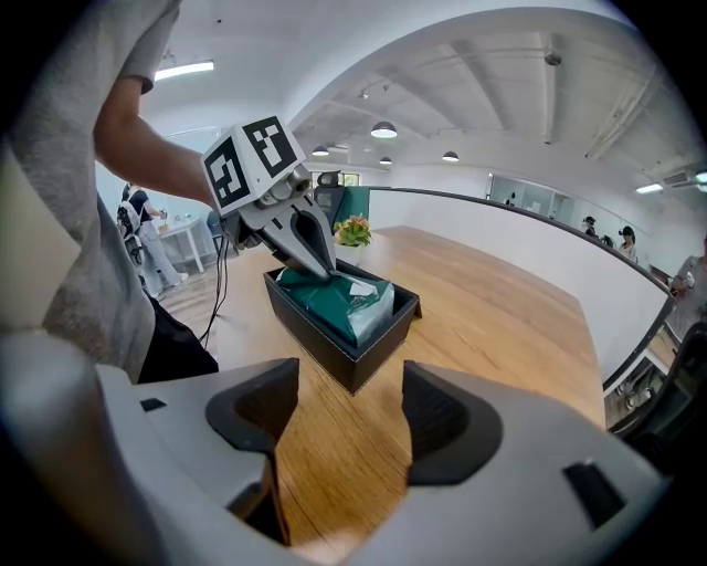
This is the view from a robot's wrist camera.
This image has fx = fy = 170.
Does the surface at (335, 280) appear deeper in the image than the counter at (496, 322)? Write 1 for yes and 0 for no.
0
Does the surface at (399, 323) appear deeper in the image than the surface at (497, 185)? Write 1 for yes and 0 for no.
0
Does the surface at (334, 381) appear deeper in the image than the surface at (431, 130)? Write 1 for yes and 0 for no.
0
